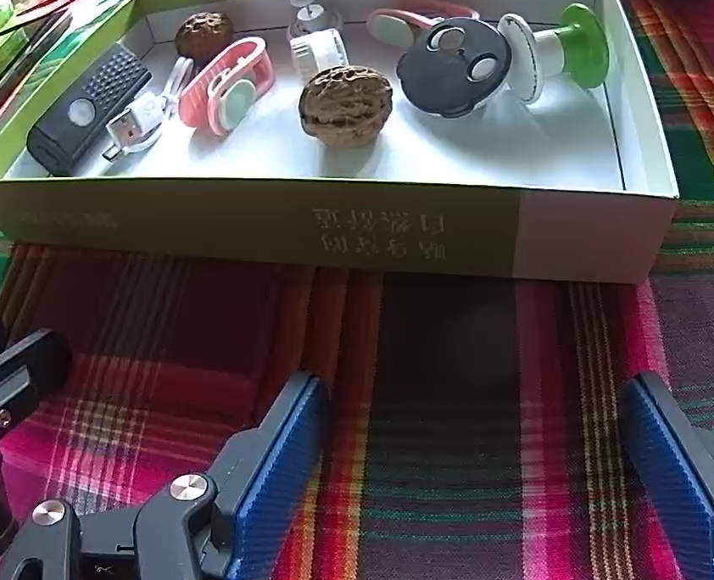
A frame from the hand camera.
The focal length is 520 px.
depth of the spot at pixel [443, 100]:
17 cm
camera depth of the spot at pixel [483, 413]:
12 cm
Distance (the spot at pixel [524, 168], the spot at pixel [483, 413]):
8 cm
